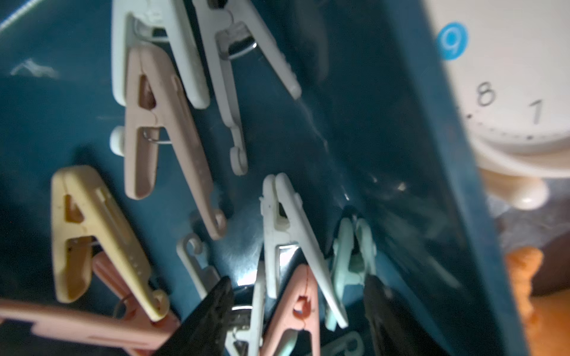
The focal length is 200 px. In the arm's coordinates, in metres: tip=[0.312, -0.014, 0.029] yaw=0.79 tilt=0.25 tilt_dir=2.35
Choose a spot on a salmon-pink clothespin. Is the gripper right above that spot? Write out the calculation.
Salmon-pink clothespin: at (298, 308)
Where the gripper would land: (295, 282)
Error right in the image ≈ 0.001 m
Error up in the image ≈ -0.014 m
Image right, in the arm's axes = (cos(yaw), sin(yaw)) = (cos(0.79), sin(0.79)) = (0.704, 0.710)
Image up, in the arm's axes = (-sin(yaw), cos(yaw)) = (-0.710, 0.704)
Move = error right × image right + error up × image up = 0.001 × (0.704, 0.710) + (-0.014) × (-0.710, 0.704) = (0.011, -0.009) m
Goal = tip + move = (0.312, -0.014) + (0.011, -0.009) = (0.323, -0.023) m
Distance to move = √(0.011² + (-0.009)²) = 0.014 m
Lined up (within 0.02 m)? 0.014 < 0.02, so yes
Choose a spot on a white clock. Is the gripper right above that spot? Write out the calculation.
White clock: at (509, 92)
Where the gripper would land: (295, 282)
Error right in the image ≈ 0.071 m
Error up in the image ≈ 0.080 m
Image right, in the arm's axes = (cos(yaw), sin(yaw)) = (cos(0.79), sin(0.79)) = (0.704, 0.710)
Image up, in the arm's axes = (-sin(yaw), cos(yaw)) = (-0.710, 0.704)
Move = error right × image right + error up × image up = 0.071 × (0.704, 0.710) + 0.080 × (-0.710, 0.704) = (-0.007, 0.107) m
Goal = tip + move = (0.312, -0.014) + (-0.007, 0.107) = (0.305, 0.093) m
Distance to move = √((-0.007)² + 0.107²) = 0.107 m
Lined up (within 0.02 m)? 0.107 ≥ 0.02, so no
